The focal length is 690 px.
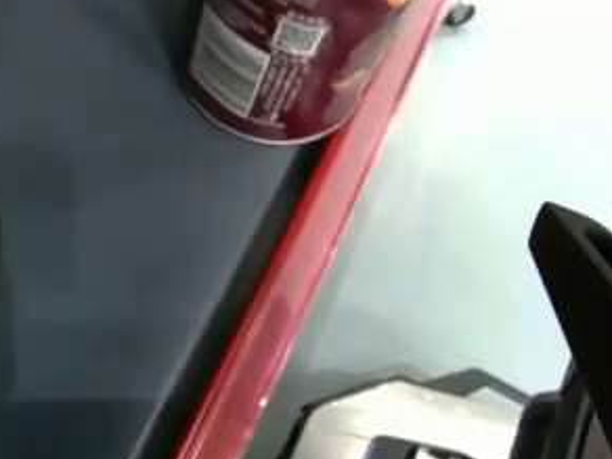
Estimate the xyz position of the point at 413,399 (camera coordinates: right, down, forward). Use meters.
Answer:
(0.154, 0.251, 1.029)

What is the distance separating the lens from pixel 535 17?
1729 millimetres

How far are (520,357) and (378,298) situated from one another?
0.298 metres

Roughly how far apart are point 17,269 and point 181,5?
11.5cm

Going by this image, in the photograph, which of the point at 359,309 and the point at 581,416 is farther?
the point at 359,309

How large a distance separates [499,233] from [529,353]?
0.247 metres

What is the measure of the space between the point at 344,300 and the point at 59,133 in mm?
1089

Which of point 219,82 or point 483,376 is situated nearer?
point 219,82

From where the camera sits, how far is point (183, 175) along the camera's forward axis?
22.2cm

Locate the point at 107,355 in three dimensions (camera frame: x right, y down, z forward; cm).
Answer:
(-5.8, 3.7, 19.2)

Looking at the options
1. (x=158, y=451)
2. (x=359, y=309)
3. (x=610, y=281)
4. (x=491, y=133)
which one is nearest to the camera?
(x=610, y=281)

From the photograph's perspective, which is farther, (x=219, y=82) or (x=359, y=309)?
(x=359, y=309)

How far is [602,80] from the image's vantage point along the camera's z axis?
170.4 cm

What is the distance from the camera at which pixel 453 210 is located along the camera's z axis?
56.85 inches

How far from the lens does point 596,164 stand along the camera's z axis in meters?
1.592

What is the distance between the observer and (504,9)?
67.52 inches

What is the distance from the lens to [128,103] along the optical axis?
0.746ft

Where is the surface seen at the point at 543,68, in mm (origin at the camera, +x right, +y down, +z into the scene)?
(536, -367, 1674)

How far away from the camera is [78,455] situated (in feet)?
0.589

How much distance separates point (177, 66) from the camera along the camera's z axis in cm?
23.8

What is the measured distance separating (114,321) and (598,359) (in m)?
0.133

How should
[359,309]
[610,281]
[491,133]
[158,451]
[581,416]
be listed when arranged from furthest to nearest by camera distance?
[491,133] > [359,309] > [581,416] > [158,451] > [610,281]

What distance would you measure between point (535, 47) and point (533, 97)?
0.145m
